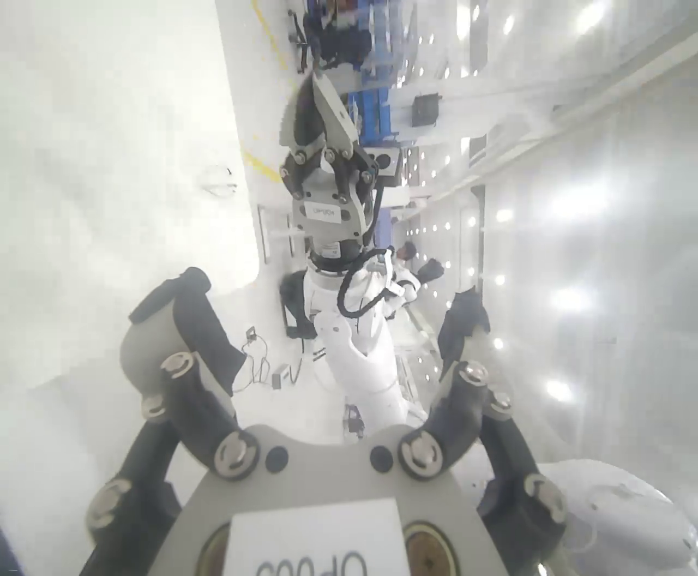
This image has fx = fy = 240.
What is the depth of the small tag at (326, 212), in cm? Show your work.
Real span ~ 3.3 cm
Endpoints: (305, 209), (341, 215)
Span in the image = sqrt((341 - 305)**2 + (215 - 209)**2) = 36 px
Distance = focal length * real span / span in the image = 240 * 3.3 / 36 = 22.0 cm
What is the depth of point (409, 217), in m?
7.212
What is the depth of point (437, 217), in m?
6.906
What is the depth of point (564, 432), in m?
4.352
